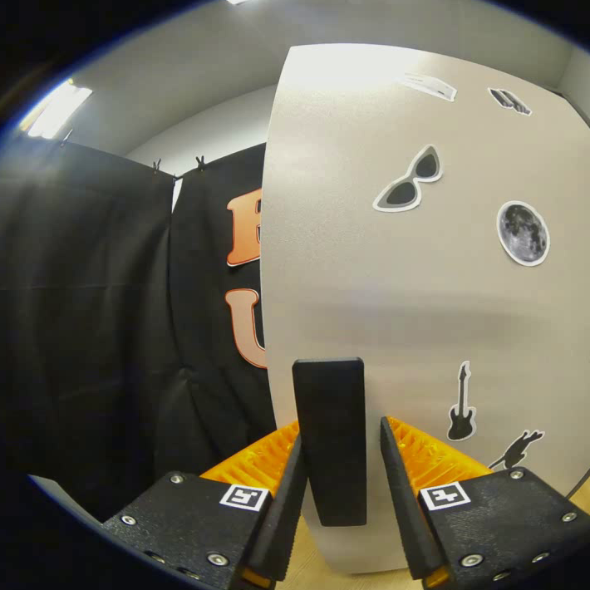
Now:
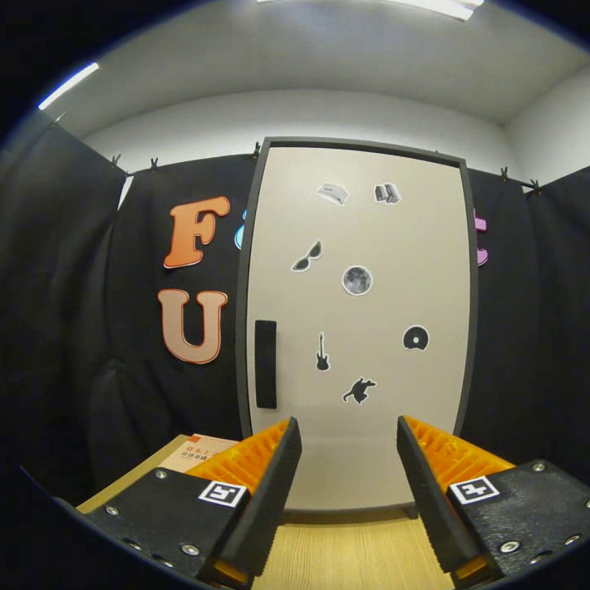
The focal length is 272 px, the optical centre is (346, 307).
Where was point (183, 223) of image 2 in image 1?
[242, 215]
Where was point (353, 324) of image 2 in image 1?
[518, 331]
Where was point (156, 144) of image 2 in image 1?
[200, 141]
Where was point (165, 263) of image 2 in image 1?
[229, 261]
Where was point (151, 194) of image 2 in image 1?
[205, 193]
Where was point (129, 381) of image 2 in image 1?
[200, 394]
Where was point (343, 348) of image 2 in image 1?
[498, 382]
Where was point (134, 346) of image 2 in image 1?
[204, 357]
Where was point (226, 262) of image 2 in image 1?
hidden
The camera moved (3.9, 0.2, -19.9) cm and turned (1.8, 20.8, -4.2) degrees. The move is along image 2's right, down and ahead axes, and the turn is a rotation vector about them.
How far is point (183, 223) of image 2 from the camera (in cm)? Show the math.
Same point in image 1: (242, 215)
Lens distortion: too large to triangulate
Estimated depth ≈ 83.6 cm
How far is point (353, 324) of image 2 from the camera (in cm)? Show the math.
Same point in image 1: (518, 331)
Lens distortion: too large to triangulate
Estimated depth ≈ 38.1 cm
